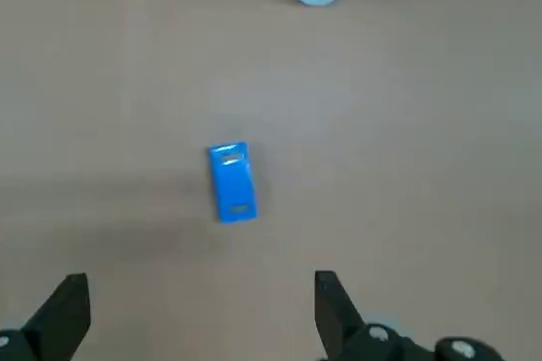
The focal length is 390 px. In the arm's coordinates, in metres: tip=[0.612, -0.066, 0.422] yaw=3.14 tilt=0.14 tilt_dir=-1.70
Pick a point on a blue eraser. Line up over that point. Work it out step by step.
Blue eraser: pixel (230, 163)
Going straight down, the gripper lands at: (216, 183)
Offset right in the image ≈ 0.019 m
Offset up in the image ≈ 0.029 m
Image right, in the arm's axes = (cos(yaw), sin(yaw)) = (cos(3.14), sin(3.14)) = (-1.000, 0.002)
Image up, in the arm's axes = (-sin(yaw), cos(yaw)) = (-0.002, -1.000)
Move = offset right × image right + offset up × image up = 0.019 × (-1.000, 0.002) + 0.029 × (-0.002, -1.000) = (-0.019, -0.029) m
Goal = tip + move = (0.612, -0.066) + (-0.019, -0.029) = (0.593, -0.095) m
Length of the move = √((-0.019)² + (-0.029)²) = 0.035 m
Lined up before moving (within 0.02 m)? 0.035 ≥ 0.02, so no
